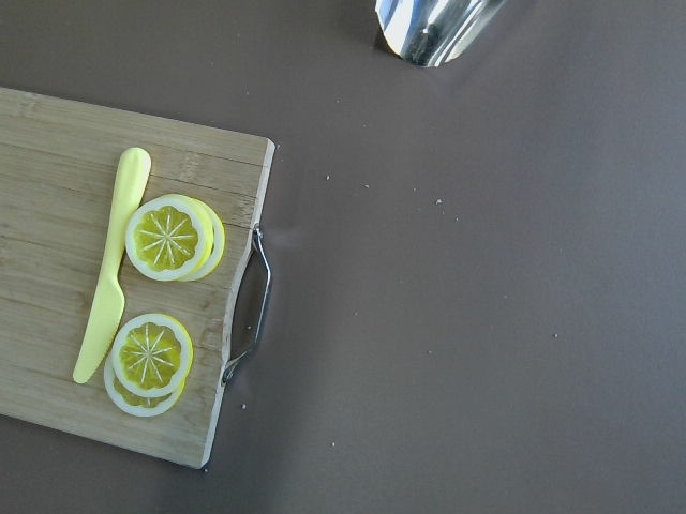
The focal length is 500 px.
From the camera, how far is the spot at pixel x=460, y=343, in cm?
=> Around 34.7 cm.
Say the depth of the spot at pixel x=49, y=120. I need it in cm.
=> Around 36.4 cm.
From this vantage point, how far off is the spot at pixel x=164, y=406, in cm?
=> Around 34.7 cm.
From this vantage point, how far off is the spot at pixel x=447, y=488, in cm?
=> Around 34.7 cm.
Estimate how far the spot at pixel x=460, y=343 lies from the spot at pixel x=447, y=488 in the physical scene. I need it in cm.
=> Around 10.2 cm.
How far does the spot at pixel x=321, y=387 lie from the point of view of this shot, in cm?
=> Around 35.7 cm.
